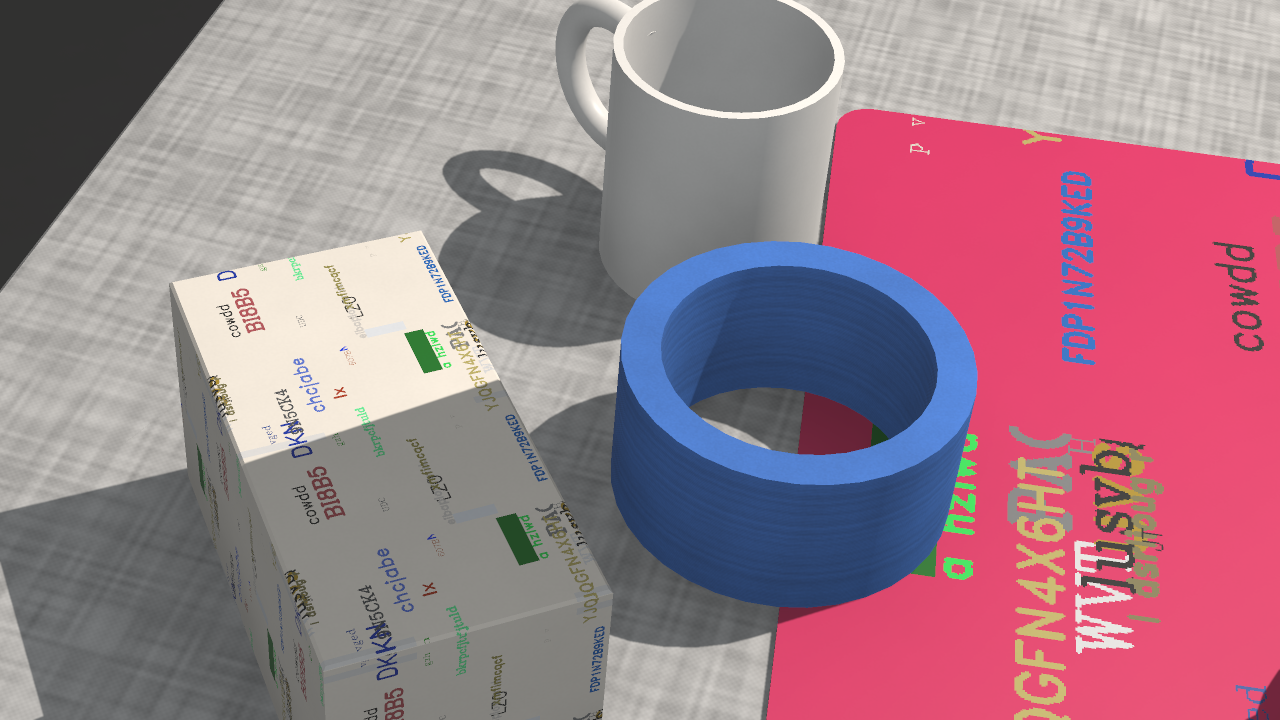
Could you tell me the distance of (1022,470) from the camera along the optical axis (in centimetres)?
65.4

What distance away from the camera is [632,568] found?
0.619m

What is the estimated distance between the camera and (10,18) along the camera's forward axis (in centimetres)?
182.4

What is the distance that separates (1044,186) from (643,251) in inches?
6.02

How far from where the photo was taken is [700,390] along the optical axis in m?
0.663

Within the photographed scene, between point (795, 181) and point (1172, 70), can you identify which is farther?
point (1172, 70)

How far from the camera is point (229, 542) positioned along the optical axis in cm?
58.5

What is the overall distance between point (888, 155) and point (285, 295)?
25.7 cm

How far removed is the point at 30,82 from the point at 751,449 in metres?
1.306

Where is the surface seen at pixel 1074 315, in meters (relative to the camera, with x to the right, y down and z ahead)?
(0.137, -0.014, 0.707)

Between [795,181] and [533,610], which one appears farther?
[795,181]

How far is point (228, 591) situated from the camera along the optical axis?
603 mm

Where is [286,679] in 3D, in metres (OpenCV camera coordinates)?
(-0.086, 0.078, 0.545)

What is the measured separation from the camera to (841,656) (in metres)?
0.598

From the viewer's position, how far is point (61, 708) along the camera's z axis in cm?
57.1

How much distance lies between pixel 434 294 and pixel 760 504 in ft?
0.332

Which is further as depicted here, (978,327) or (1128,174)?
(1128,174)
